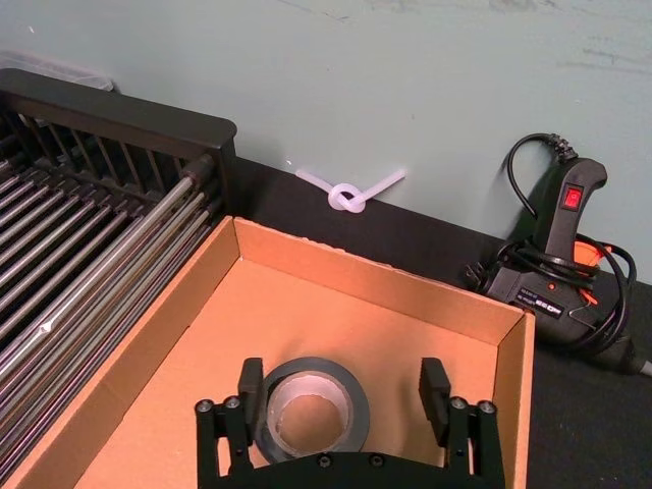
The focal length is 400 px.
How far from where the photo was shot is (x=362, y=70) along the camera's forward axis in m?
0.277

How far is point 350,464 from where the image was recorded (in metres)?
0.119

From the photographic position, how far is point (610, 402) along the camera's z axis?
234 millimetres

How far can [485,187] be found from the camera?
11.73 inches

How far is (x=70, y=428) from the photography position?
0.607 ft

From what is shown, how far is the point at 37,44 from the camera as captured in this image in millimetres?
413

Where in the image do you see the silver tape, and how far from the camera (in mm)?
(307, 411), 227 mm

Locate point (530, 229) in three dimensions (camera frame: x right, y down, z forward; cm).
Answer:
(15.4, -1.6, 30.5)

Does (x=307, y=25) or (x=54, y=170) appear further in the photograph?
(x=54, y=170)

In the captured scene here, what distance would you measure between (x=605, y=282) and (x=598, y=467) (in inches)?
5.32

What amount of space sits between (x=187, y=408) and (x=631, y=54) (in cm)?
30.5

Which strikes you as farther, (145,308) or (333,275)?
(333,275)

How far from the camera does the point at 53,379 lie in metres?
0.186

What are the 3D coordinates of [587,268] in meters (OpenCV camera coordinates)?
(0.150, 0.010, 0.230)

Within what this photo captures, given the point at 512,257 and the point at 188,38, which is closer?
the point at 512,257

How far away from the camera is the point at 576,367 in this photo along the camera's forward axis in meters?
0.249

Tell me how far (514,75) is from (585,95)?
0.040 m

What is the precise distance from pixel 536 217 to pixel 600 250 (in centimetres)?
4.4
